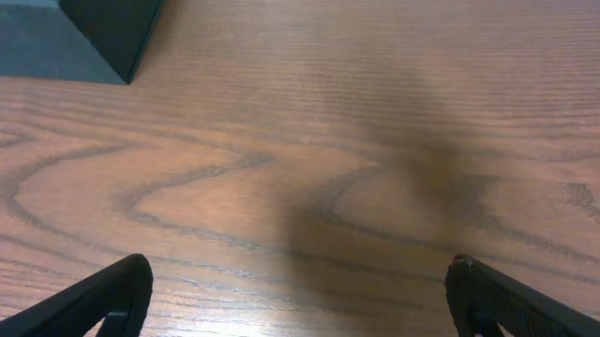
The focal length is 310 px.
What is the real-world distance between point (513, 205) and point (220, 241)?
197 mm

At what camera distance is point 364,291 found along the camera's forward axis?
18.7 cm

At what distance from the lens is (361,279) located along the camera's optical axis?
0.622 ft

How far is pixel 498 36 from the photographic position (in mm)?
254

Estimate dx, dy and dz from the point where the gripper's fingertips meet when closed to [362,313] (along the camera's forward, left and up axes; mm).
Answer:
(88, -39, -53)

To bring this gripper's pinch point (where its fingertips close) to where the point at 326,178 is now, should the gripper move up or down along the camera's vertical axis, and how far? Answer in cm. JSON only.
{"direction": "up", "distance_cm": 2.7}

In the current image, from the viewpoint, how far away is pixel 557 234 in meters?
0.192

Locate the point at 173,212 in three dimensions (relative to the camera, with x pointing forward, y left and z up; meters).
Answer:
(0.213, 0.087, -0.032)

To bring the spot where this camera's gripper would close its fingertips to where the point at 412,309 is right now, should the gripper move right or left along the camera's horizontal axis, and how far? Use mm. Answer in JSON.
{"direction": "right", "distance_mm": 70}

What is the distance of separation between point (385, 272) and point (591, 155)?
0.551 ft

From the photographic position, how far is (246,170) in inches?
8.73

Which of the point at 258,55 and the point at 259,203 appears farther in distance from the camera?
the point at 258,55

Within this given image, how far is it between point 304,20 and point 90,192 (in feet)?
0.740

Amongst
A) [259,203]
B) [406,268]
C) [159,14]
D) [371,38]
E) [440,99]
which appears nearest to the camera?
[406,268]

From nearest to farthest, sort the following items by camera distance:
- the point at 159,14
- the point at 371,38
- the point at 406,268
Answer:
the point at 406,268 → the point at 371,38 → the point at 159,14

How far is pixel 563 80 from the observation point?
0.769ft

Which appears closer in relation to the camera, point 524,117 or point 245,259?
point 245,259

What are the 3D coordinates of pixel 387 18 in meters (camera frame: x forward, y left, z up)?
(0.269, -0.080, 0.133)

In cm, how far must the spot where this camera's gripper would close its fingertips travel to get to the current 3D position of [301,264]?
10.4

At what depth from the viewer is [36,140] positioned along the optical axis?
0.795 feet

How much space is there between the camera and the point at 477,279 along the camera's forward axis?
3.11 inches

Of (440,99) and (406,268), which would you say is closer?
(406,268)

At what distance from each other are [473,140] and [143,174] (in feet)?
0.801

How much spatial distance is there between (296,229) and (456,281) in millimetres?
124

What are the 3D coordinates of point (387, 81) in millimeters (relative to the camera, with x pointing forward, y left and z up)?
(243, -72, 69)

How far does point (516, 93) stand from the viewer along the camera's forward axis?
0.762 feet

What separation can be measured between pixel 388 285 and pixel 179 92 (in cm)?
21.6
